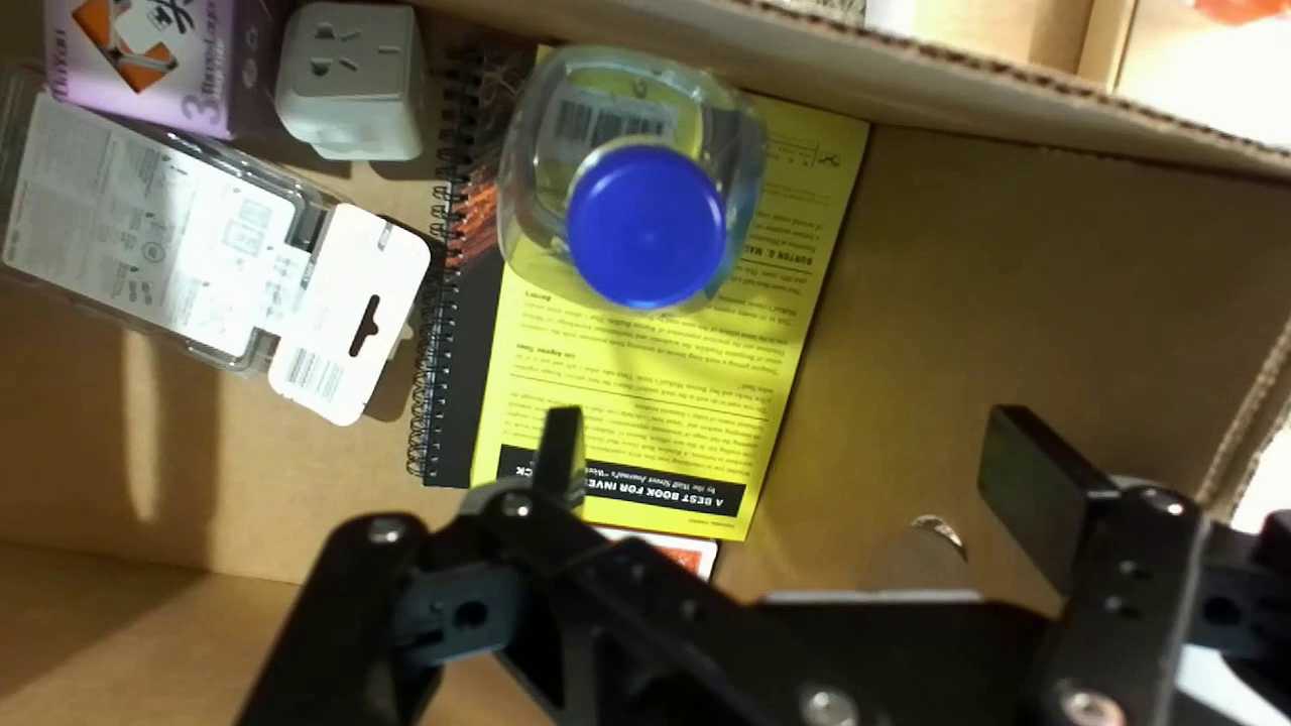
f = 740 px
- If a portrait-mode effect kept the foreground crisp and blurred the background, which of the yellow book or the bottle at pixel (633, 149) would end up blurrier?
- The yellow book
- If the gripper is at the image centre, which way, right or left, must it move in the image to reach the purple carton at pixel (163, 62)?
- Left
- Suppose a cable pulls the white plug adapter and the bottle at pixel (633, 149) toward the lens at the same speed. Does the white plug adapter arrive first?
- No
- First claim: the white plug adapter is not nearer the camera than the blue cap at pixel (648, 215). Second claim: the blue cap at pixel (648, 215) is not nearer the camera than the white plug adapter. Which is accurate, the second claim or the first claim?
- The first claim
- Suppose the image is a map with north at the bottom. Is the yellow book north of the blue cap at pixel (648, 215)?
- Yes
- If this photo were flipped top-to-bottom, would the yellow book appear to the left or right of the white plug adapter?
- Right
